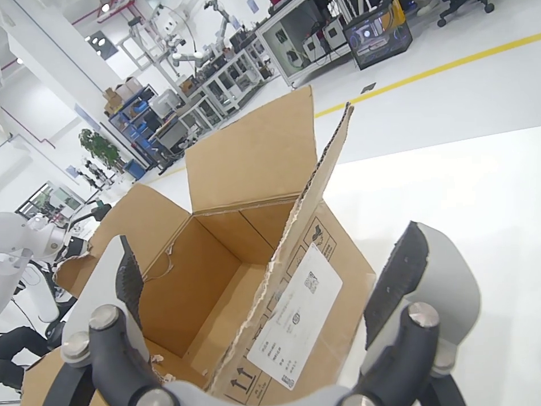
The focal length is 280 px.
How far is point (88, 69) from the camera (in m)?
4.99
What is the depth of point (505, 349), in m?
0.23
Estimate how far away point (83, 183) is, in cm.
626.9
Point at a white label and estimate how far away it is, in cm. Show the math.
Position in the image: (282, 346)
Endpoints: (269, 374), (326, 259)
Apparent size = √((326 − 269)² + (374 − 259)²) = 128 px
True size ≈ 12.6 cm
Distance = focal length × true size ÷ apparent size = 280 × 12.6 ÷ 128 = 27.6 cm
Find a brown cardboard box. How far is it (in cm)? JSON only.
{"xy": [216, 267], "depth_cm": 54.9}
